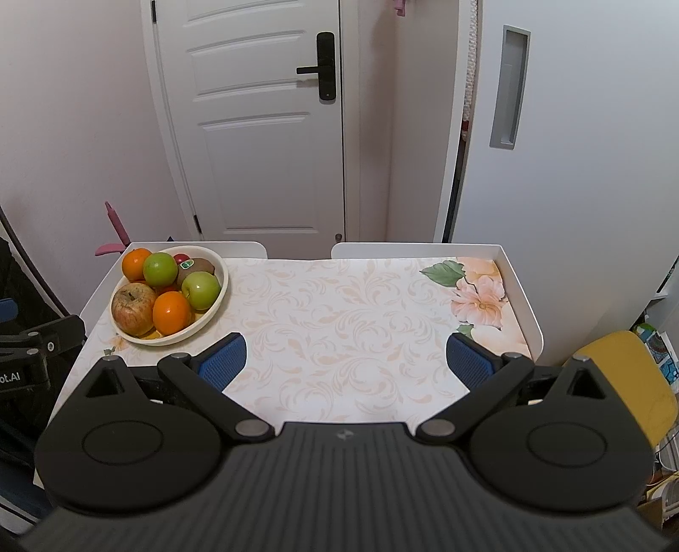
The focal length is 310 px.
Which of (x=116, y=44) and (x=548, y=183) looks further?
(x=116, y=44)

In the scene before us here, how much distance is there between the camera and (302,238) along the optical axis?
1574 millimetres

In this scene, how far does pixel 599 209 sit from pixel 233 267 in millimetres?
728

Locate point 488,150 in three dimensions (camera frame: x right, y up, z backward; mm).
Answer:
(231, 176, -447)

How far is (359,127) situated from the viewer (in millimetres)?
1199

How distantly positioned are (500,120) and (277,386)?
1.599 ft

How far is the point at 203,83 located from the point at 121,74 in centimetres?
36.5

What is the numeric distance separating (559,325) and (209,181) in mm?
1511

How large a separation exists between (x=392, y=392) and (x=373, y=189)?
115.4 cm

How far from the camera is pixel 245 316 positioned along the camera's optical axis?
41.8cm

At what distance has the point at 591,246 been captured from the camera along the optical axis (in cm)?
56.6

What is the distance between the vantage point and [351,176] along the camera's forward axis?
1.34 meters

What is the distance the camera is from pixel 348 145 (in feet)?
4.11

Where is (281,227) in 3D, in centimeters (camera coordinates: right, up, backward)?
(-30.4, 16.3, -153.1)

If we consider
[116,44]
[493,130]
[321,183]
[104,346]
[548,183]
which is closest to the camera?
[104,346]

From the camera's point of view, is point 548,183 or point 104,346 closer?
point 104,346

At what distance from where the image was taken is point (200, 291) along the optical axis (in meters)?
0.39

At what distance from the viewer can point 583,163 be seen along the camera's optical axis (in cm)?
44.1

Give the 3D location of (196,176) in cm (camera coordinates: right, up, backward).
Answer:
(-69.9, 39.7, -135.4)

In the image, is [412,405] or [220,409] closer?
[220,409]

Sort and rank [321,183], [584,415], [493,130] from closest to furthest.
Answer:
[584,415]
[493,130]
[321,183]

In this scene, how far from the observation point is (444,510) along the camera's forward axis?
0.04 meters

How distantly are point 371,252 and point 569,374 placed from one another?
0.43 meters
